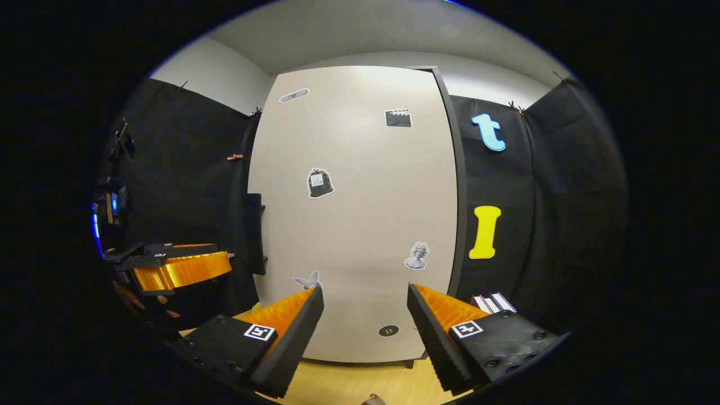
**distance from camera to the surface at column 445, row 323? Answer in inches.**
2.9 inches.

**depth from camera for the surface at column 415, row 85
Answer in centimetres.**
23.0 centimetres.

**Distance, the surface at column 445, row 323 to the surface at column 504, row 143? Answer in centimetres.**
101.3 centimetres.

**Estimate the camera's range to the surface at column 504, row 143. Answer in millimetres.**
667 millimetres.

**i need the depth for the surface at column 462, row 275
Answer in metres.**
0.698 metres.

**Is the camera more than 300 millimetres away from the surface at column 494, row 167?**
Yes.

